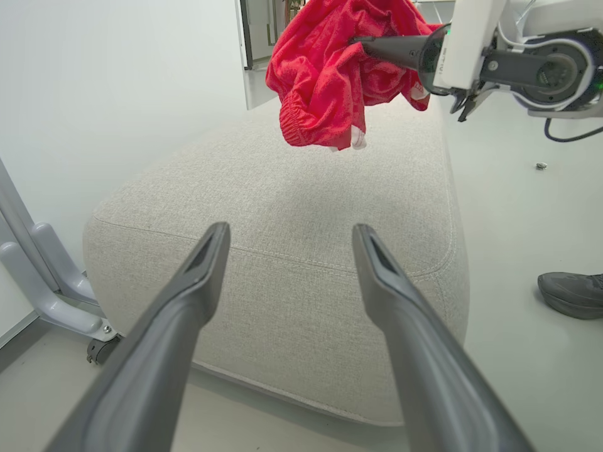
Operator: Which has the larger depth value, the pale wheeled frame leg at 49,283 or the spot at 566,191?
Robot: the spot at 566,191
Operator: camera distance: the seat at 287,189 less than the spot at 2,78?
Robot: yes
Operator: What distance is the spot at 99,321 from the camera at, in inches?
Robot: 24.1 inches
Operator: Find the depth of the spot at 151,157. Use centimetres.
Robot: 89.6 centimetres
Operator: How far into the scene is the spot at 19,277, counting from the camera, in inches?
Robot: 22.8 inches
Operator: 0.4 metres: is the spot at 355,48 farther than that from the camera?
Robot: no
